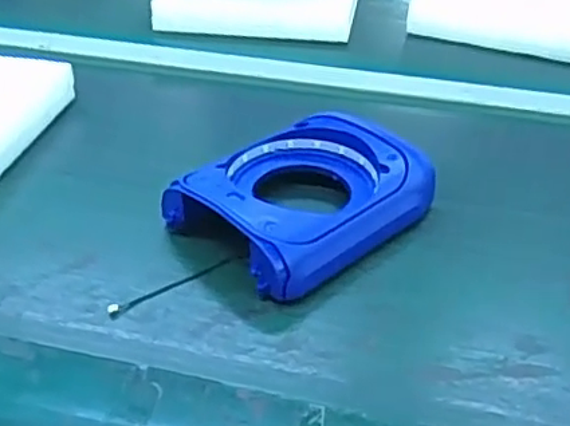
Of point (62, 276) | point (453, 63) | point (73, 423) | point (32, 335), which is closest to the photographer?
point (73, 423)

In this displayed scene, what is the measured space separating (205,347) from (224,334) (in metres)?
0.021

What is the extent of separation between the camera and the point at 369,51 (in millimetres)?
1018

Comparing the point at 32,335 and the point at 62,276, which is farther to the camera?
the point at 62,276

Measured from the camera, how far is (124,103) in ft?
2.837

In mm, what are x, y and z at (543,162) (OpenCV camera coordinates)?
(269, -52, 772)

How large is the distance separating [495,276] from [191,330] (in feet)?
0.889

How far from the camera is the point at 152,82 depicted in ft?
2.913

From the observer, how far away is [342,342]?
1.953 feet

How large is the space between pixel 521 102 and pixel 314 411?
509 millimetres

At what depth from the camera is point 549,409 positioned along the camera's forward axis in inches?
21.23

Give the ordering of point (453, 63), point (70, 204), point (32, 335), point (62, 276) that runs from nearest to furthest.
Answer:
point (32, 335) → point (62, 276) → point (70, 204) → point (453, 63)

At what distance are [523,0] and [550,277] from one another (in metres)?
0.533

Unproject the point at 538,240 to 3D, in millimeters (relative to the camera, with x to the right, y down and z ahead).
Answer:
(236, 26, 692)

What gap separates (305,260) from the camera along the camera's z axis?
613 mm

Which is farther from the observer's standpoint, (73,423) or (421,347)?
(421,347)

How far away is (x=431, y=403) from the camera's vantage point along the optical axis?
0.535 m

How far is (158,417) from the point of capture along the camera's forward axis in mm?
523

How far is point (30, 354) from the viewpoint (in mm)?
564

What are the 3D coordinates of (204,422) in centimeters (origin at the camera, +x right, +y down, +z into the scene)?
(-5.6, 14.5, 52.0)

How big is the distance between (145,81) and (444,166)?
368 millimetres

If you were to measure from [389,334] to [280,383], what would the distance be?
0.106m

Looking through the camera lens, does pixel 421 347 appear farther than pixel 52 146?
No
